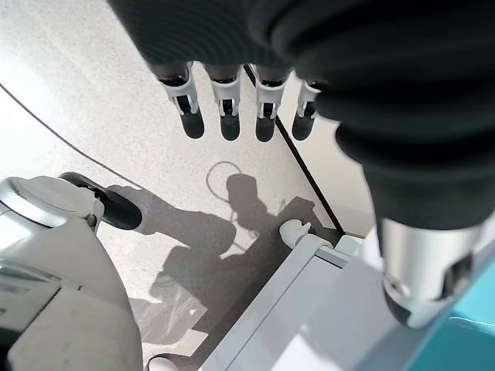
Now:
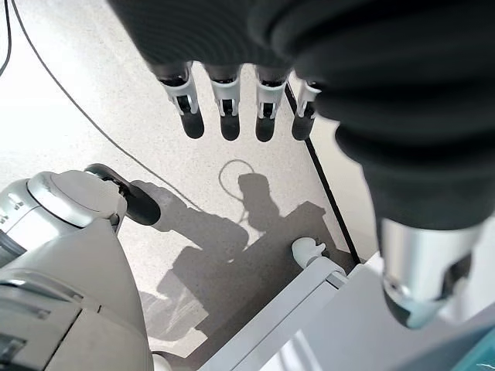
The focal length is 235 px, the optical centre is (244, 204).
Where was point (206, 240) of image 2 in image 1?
[193, 237]
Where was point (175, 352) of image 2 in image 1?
[179, 351]
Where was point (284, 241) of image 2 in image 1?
[271, 226]
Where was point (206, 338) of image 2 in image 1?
[208, 333]
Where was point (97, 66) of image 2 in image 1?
[52, 72]
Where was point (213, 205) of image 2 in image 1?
[196, 201]
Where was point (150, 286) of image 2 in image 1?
[143, 291]
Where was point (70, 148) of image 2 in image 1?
[37, 160]
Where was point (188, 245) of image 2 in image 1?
[176, 244]
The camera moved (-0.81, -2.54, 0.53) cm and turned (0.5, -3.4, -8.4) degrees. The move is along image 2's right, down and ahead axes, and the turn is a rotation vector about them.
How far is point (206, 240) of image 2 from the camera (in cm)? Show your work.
Match in image 1: (193, 237)
Lens distortion: small
With the camera's turn undone = (193, 237) rotated by (-0.5, 3.4, 8.4) degrees = (203, 232)
Shift in y = 232 - 240 = -8 px, too small to triangulate
Depth by eye ≈ 71.7 cm
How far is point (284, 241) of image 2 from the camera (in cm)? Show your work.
Match in image 1: (271, 226)
Lens distortion: small
With the camera's turn undone = (271, 226) rotated by (-0.5, 3.4, 8.4) degrees = (282, 233)
Shift in y = 233 - 241 = -8 px, too small to triangulate
Depth by eye ≈ 80.8 cm
